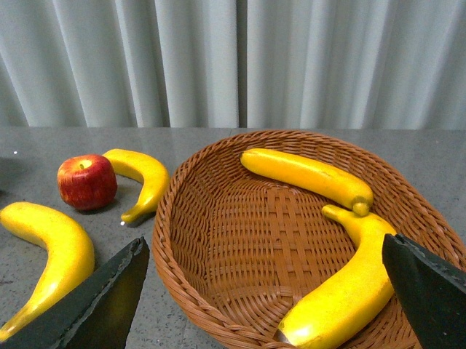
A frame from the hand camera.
- length (the slim banana near x=322, y=178): 7 in
- distance camera to the slim banana near x=322, y=178: 14 in
- depth at the apple near x=86, y=177: 14 in
